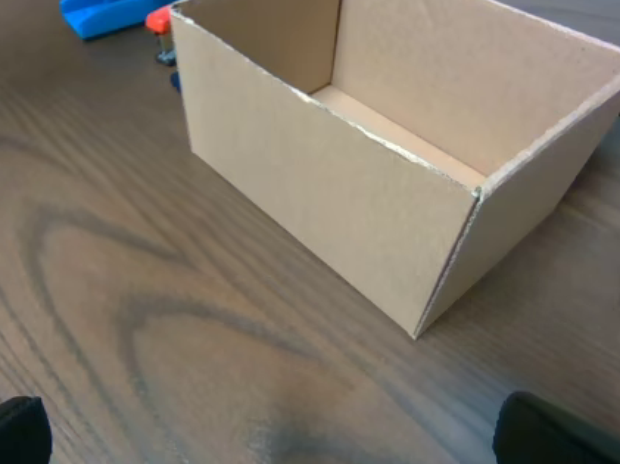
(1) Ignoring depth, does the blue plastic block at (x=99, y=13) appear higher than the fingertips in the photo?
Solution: Yes.
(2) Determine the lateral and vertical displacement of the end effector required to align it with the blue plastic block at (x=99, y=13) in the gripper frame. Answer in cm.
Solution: Go 14.8 cm left and 9.1 cm up.
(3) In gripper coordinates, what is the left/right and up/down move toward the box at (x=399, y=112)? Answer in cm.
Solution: Move 8.8 cm right and 2.6 cm up.
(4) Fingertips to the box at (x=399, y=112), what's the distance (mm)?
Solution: About 277 mm from the box at (x=399, y=112).
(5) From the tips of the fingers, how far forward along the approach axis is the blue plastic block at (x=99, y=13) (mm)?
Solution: Roughly 388 mm ahead of the tips.
